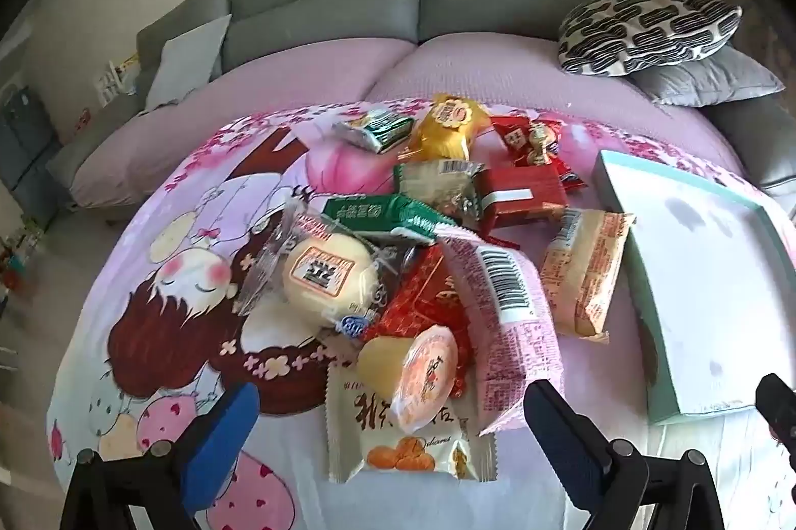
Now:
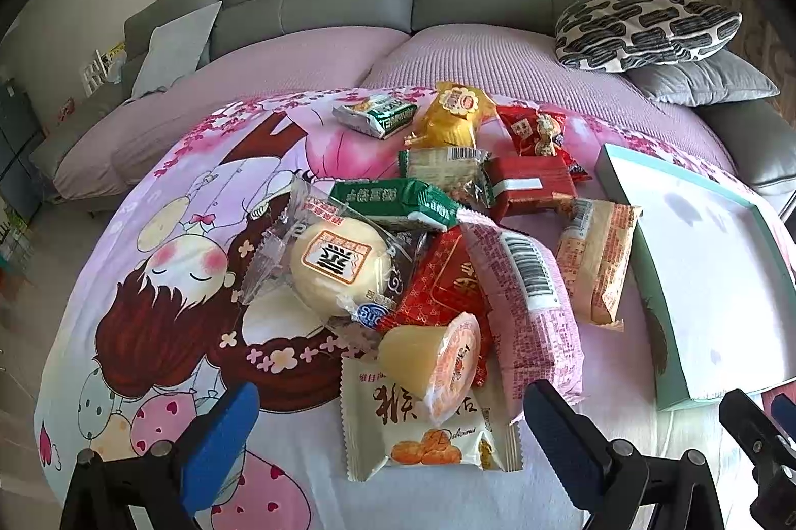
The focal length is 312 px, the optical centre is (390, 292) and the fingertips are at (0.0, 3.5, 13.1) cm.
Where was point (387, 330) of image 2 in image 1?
[367, 341]
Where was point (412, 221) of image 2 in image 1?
[396, 236]
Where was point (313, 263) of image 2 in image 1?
[300, 278]
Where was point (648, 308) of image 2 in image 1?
[640, 318]
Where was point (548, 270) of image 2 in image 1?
[525, 282]
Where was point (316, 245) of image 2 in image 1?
[303, 260]
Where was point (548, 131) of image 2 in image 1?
[540, 140]
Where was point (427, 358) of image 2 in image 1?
[394, 369]
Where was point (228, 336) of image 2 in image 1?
[228, 343]
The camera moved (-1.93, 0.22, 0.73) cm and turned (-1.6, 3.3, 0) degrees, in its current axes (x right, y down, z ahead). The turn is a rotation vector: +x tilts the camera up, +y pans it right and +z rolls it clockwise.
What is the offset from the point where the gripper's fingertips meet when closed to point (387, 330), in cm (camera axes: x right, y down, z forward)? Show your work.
Same point in image 1: (367, 341)
Lens distortion: small
Without the rotation = (367, 341) rotated by (1.6, -3.3, 0) degrees = (349, 332)
Disparity in x = 349 - 387 = -38 px
Pixels from centre = 349 - 390 = -41 px
Depth = (focal length * move right - pixels from centre * move ahead) / disparity = (312 * (-1.93) - (-41) * 0.73) / (-38) = (-602.16 - (-29.93)) / (-38) = -572.23 / (-38) = 15.1 cm
Right of the camera = (x - centre x) * depth / focal length = (387 - 390) * 15.1 / 312 = -0.1 cm
Down from the camera = (y - centre y) * depth / focal length = (330 - 292) * 15.1 / 312 = 1.8 cm
From the fingertips = (right, down, depth) - fingertips = (-0.1, 1.8, 15.1) - (0.0, 3.5, 13.1) = (-0.1, -1.7, 2.0) cm
Would closing now pinch that exact spot? no
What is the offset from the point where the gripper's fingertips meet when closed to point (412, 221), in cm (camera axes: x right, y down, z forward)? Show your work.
Same point in image 1: (396, 236)
Lens distortion: small
Without the rotation = (396, 236) rotated by (1.6, -3.3, 0) degrees = (378, 227)
Disparity in x = 378 - 412 = -34 px
Pixels from centre = 378 - 390 = -12 px
Depth = (focal length * move right - pixels from centre * move ahead) / disparity = (312 * (-1.93) - (-12) * 0.73) / (-34) = (-602.16 - (-8.76)) / (-34) = -593.4 / (-34) = 17.5 cm
Right of the camera: about 1.3 cm
Down from the camera: about -4.1 cm
From the fingertips = (right, down, depth) - fingertips = (1.3, -4.1, 17.5) - (0.0, 3.5, 13.1) = (1.3, -7.6, 4.4) cm
Would closing now pinch that exact spot? no
